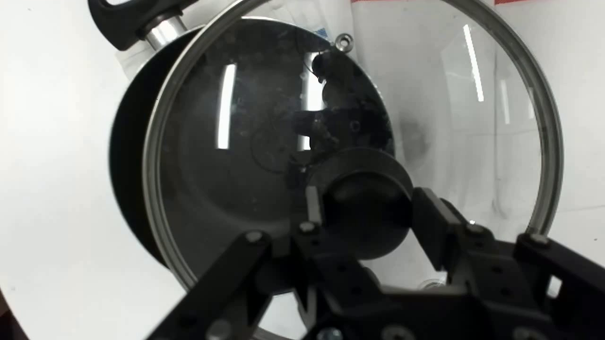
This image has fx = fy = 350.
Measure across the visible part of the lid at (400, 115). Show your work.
Physical size ≈ 23.9 cm
Edges: (144, 153), (551, 94)
Size in the image = √((551 - 144)² + (153 - 94)²) = 411 px
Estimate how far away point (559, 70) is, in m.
0.376
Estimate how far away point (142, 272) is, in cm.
42.8
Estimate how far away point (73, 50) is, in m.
0.370
